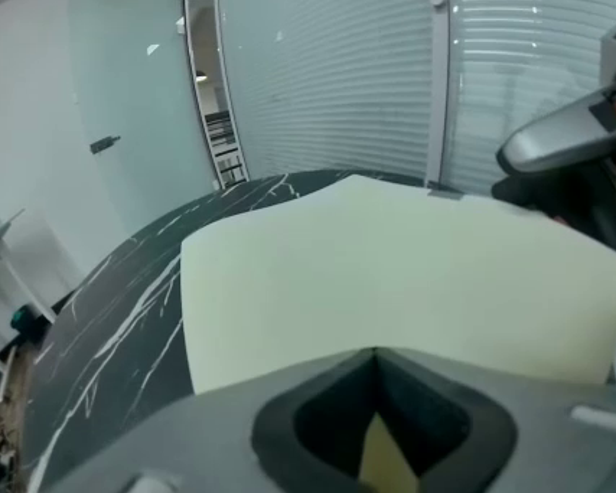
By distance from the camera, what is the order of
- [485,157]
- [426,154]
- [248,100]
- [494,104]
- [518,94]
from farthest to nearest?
[248,100]
[426,154]
[485,157]
[494,104]
[518,94]

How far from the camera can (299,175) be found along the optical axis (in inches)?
22.94

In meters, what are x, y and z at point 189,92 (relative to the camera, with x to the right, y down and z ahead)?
(-1.034, -1.221, 1.554)

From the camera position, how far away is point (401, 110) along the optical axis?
0.420 meters

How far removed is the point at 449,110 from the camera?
32.9cm

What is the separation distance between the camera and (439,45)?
27.1cm

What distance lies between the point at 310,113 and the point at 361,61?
0.254 metres

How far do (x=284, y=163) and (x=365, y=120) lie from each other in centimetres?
47.4

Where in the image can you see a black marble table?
(129, 307)

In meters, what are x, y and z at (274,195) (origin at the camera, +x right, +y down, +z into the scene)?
(-0.076, -0.113, 0.489)

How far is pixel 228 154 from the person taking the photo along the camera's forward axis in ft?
7.281

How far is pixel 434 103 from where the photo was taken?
0.338 metres

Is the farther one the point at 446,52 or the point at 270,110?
the point at 270,110

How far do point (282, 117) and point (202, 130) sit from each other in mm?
1380

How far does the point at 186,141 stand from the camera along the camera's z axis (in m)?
1.714

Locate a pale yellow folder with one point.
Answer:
[401,296]

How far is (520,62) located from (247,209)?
586 mm

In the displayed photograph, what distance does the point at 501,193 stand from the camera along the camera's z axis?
124 millimetres

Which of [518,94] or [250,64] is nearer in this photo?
[518,94]
